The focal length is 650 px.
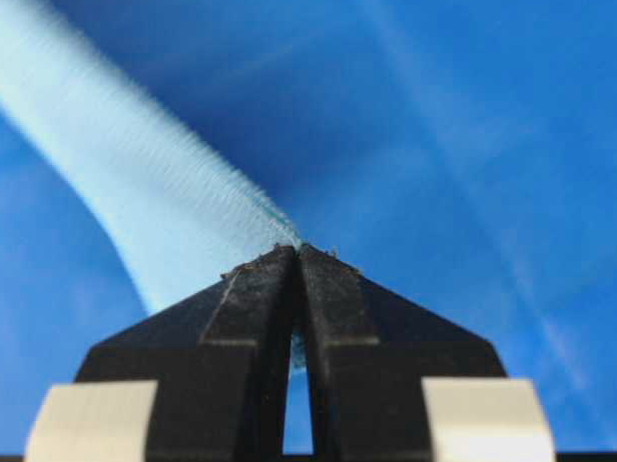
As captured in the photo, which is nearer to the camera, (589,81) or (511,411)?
(511,411)

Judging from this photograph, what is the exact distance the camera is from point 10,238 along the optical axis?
0.957 feet

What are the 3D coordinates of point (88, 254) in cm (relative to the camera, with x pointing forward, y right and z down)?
(29.5, -10.0, 1.1)

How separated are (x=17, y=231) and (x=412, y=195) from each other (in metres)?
0.183

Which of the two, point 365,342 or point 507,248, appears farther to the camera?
point 507,248

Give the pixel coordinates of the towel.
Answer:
(139, 189)

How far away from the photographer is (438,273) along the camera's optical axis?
12.25 inches

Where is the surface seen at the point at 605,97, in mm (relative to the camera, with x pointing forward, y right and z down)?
(327, 148, -67)

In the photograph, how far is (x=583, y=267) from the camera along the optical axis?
0.317m

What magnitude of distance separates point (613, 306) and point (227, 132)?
20.4cm

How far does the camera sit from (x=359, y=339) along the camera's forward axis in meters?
0.084

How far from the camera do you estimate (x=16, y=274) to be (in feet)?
0.952

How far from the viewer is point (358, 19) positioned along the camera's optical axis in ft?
1.059

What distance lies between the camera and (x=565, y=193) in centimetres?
32.0

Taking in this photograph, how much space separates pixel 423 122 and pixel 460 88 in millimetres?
26

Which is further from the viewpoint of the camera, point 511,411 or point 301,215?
point 301,215

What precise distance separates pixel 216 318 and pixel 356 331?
0.020m

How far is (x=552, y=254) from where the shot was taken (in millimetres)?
317
